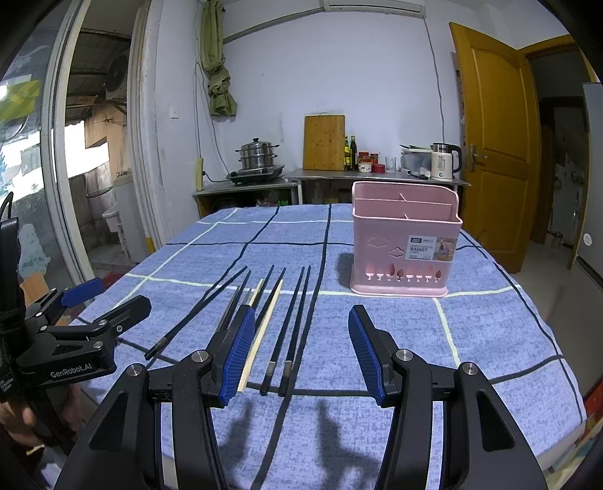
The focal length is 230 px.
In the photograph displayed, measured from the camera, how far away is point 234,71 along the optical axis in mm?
1435

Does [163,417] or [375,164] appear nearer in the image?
[163,417]

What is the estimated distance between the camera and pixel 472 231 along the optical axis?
1.319 meters

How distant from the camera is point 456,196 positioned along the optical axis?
0.831ft

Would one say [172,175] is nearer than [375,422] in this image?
No

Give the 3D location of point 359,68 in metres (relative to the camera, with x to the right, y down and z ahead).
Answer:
(0.452, -1.413, 1.302)

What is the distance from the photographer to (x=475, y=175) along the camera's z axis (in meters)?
1.157

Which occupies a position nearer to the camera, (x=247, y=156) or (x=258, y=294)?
(x=258, y=294)

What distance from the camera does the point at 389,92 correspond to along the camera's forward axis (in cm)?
134.4

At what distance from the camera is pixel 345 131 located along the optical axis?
154.7 centimetres

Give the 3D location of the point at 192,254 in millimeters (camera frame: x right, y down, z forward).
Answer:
(-231, 2, 462)

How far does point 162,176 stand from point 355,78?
1527 millimetres

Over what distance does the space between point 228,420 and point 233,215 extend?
24.97 inches

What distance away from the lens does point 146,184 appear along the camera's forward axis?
3.743 feet

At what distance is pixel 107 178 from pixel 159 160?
1.975m

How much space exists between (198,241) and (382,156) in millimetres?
1527

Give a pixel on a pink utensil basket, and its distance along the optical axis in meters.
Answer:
(406, 245), 0.267 meters

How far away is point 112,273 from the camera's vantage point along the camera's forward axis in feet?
5.823
